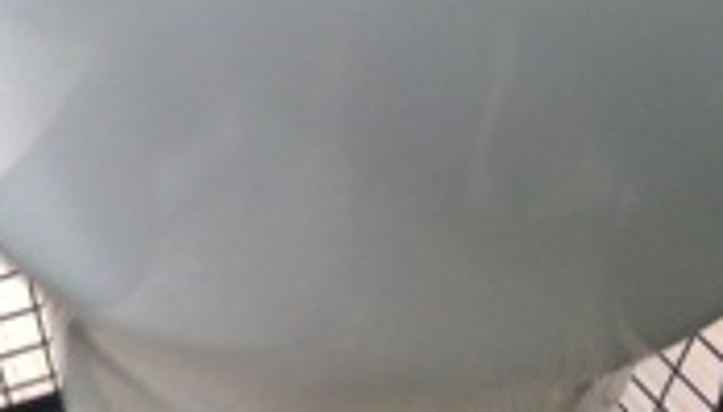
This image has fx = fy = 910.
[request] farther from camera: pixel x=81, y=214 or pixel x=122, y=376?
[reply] It would be pixel x=122, y=376.
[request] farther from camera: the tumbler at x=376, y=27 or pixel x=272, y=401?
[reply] It would be pixel x=272, y=401.
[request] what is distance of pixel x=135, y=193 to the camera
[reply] Roughly 62 mm from the viewpoint.
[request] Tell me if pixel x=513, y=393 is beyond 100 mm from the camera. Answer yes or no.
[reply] No
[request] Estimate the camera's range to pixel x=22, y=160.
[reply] Approximately 65 mm.
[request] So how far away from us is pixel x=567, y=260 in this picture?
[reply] Approximately 65 mm.
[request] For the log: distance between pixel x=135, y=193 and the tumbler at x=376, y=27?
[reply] Just about 22 mm.
